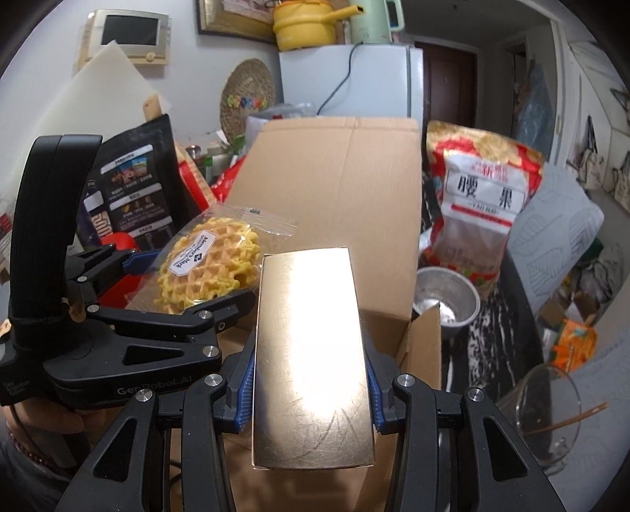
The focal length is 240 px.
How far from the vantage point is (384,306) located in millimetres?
200

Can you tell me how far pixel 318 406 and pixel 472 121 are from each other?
12.499 ft

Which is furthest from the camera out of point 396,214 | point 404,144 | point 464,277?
point 464,277

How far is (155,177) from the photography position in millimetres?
243

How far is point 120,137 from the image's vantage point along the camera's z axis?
0.673 ft

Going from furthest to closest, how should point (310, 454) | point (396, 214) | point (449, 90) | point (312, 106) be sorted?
1. point (449, 90)
2. point (312, 106)
3. point (396, 214)
4. point (310, 454)

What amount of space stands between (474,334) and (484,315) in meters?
0.043

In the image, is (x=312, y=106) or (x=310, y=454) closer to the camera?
(x=310, y=454)

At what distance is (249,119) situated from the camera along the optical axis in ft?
1.324

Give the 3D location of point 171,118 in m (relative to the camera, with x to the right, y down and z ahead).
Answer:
(-0.327, -0.355, 0.426)

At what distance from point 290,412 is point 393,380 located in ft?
0.130

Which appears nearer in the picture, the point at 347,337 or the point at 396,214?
the point at 347,337

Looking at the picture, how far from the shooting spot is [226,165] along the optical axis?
1.687 feet

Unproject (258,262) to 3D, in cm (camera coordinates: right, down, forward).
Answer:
(-3.4, -0.4, 15.9)

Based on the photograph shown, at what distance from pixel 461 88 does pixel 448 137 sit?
135.84 inches

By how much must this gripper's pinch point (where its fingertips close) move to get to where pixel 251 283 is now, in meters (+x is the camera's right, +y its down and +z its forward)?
(-0.039, -0.027, 0.026)

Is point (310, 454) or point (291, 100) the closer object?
point (310, 454)

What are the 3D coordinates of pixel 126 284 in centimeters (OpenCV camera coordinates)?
(-20.2, 1.9, 21.2)

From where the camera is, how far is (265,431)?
74mm

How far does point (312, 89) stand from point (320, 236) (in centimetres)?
73.8

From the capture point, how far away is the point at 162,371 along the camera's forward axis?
7.8 centimetres

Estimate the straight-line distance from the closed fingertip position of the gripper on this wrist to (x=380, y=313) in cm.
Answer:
9.2

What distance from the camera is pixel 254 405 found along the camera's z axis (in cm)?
8.1

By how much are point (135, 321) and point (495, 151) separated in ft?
1.239

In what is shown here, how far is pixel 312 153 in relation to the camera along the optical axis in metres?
0.270

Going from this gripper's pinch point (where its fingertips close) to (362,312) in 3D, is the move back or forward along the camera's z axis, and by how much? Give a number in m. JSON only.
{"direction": "forward", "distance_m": 0.076}

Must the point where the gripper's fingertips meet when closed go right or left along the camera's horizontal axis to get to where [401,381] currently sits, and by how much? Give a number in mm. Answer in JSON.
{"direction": "right", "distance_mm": 32}
